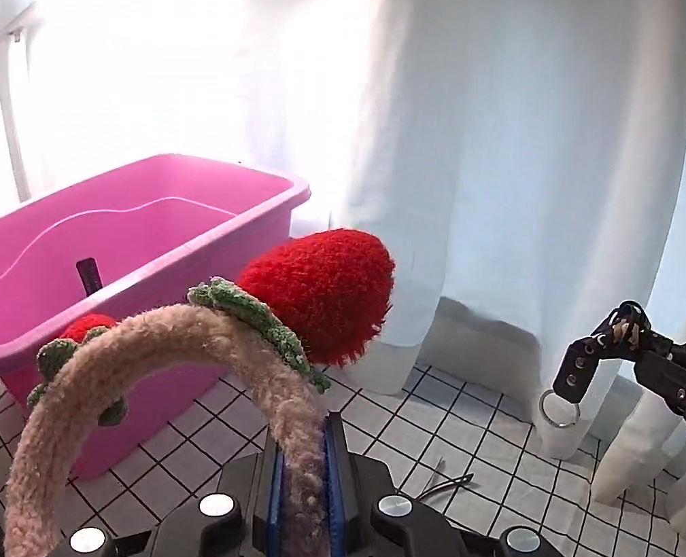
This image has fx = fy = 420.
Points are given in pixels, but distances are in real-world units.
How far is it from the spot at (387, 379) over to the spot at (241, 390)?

Straight line: 15.4cm.

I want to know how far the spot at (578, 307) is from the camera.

32.0cm or so.

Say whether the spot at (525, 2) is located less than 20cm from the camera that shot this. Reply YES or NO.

NO.

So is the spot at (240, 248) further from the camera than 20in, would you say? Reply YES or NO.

NO.

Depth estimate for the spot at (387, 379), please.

42.4cm, roughly.

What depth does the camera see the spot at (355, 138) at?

33.1cm, roughly.

